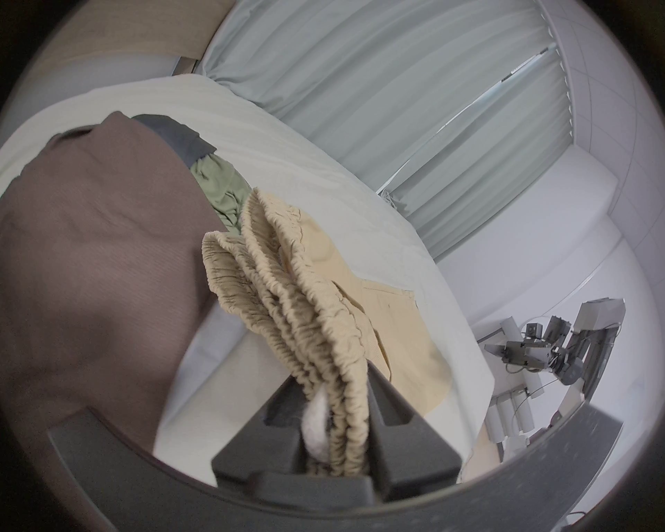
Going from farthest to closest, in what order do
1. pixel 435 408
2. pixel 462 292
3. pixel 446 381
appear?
pixel 462 292 > pixel 446 381 > pixel 435 408

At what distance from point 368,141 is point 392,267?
95.6cm

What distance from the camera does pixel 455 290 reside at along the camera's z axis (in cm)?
187.4

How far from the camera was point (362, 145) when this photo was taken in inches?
40.49

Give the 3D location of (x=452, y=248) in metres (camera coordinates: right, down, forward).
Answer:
(1.490, -0.226, 1.962)

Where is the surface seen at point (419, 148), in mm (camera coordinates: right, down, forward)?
(616, -837, 1051)

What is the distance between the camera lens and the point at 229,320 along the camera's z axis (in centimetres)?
13.4

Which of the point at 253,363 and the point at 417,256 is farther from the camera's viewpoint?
the point at 417,256

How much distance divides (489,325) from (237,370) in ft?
8.819

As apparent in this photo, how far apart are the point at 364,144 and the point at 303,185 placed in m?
0.884

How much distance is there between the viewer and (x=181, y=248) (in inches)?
4.42

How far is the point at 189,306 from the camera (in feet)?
0.344

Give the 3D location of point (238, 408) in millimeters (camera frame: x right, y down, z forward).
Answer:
(-75, 113, 109)

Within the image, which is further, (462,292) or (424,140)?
(462,292)

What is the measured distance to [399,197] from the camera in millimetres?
1368

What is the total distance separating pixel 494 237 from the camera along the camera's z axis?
1.601 metres

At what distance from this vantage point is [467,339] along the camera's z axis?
699mm

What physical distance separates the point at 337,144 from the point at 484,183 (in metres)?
1.413

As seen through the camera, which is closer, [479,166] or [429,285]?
[429,285]

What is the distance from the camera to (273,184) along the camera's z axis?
1.108 ft

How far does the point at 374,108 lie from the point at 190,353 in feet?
4.233

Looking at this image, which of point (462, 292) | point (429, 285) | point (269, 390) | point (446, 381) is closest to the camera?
point (269, 390)

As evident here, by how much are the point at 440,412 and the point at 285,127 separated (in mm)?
1220
